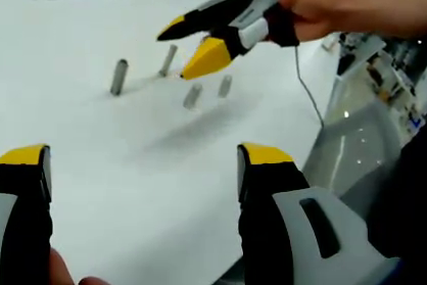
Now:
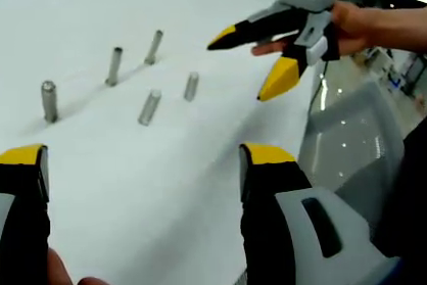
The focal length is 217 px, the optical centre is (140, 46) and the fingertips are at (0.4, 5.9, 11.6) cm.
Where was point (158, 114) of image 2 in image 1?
[198, 102]
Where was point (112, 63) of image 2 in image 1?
[167, 57]
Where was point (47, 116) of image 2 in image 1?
[113, 90]
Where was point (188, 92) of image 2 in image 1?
[222, 90]
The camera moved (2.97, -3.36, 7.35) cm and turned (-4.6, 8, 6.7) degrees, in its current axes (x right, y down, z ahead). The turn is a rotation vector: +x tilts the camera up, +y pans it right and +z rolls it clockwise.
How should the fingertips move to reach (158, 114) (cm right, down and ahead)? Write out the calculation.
Match in image 1: (198, 102)
Lens distortion: small
With the camera's turn undone = (198, 102) rotated by (4.6, -8, -6.7) degrees = (171, 77)
Shift in y = 77 - 114 = -37 px
Pixels from centre = 77 - 46 = 31 px
Depth = (focal length * move down - pixels from centre * move ahead) / shift = (217 * (-3.36) - 31 * 7.35) / (-37) = (-729.12 - 227.85) / (-37) = -956.97 / (-37) = 25.9 cm
Right of the camera: about 2.3 cm
Down from the camera: about 8.5 cm
Offset = (right, down, depth) - fingertips = (2.3, 8.5, 25.9) - (0.4, 5.9, 11.6) = (1.9, 2.6, 14.3) cm
Is that point where the fingertips would close? no
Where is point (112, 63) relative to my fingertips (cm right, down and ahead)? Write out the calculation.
Match in image 1: (167, 57)
Lens distortion: small
With the camera's turn undone = (167, 57) rotated by (4.6, -8, -6.7) degrees = (137, 38)
Shift in x = 137 - 112 = 25 px
Pixels from centre = 137 - 140 = -3 px
Depth = (focal length * move right - pixels from centre * move ahead) / shift = (217 * 2.97 - (-3) * 7.35) / 25 = (644.49 - (-22.05)) / 25 = 666.54 / 25 = 26.7 cm
Right of the camera = (x - centre x) * depth / focal length = (112 - 140) * 26.7 / 217 = -3.4 cm
Down from the camera = (y - centre y) * depth / focal length = (63 - 46) * 26.7 / 217 = 2.1 cm
Offset = (right, down, depth) - fingertips = (-3.4, 2.1, 26.7) - (0.4, 5.9, 11.6) = (-3.8, -3.8, 15.1) cm
Is that point where the fingertips would close? no
